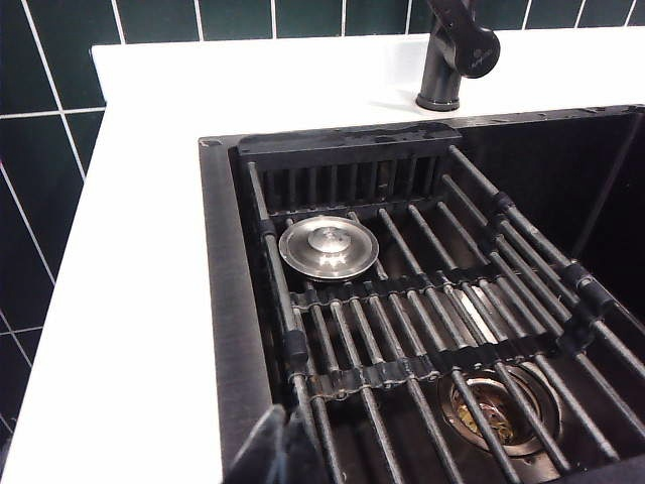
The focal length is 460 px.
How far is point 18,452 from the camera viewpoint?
0.191 m

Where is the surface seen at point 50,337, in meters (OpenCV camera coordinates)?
(-0.147, 0.049, 0.240)

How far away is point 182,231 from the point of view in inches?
12.36

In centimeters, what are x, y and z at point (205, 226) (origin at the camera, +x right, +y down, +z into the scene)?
(-8.8, -1.2, 32.0)

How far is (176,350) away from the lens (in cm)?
23.5

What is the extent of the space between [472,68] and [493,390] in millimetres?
325

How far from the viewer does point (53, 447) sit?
0.193 meters

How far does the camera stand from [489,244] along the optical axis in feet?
1.291

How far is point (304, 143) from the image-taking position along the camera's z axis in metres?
0.416

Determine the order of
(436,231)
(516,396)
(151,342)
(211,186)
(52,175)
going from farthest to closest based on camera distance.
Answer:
(52,175) → (436,231) → (211,186) → (516,396) → (151,342)

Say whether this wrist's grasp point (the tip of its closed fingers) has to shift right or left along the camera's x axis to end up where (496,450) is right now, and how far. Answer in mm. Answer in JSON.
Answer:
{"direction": "right", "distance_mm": 106}

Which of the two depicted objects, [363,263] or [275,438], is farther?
[363,263]

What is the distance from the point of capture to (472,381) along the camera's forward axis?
1.559 ft

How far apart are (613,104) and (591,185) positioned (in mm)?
95

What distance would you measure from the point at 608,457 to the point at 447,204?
0.266m

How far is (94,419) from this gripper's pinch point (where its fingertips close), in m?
0.151

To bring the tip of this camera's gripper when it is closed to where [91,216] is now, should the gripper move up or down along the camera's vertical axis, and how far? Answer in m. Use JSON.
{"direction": "up", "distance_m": 0.057}

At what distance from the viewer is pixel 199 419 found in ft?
0.672

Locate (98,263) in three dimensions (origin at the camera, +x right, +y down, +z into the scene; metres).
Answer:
(-0.145, 0.013, 0.285)

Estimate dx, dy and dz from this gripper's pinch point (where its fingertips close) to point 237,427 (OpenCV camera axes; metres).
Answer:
(-0.032, 0.042, 0.105)

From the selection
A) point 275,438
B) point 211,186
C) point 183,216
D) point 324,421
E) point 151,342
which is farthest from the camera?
point 211,186

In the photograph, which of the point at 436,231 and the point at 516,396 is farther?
the point at 436,231

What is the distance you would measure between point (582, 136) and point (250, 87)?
370mm

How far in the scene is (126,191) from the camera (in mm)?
354

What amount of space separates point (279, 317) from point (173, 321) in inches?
2.33

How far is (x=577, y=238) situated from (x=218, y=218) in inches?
19.07

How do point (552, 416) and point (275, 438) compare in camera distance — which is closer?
point (275, 438)
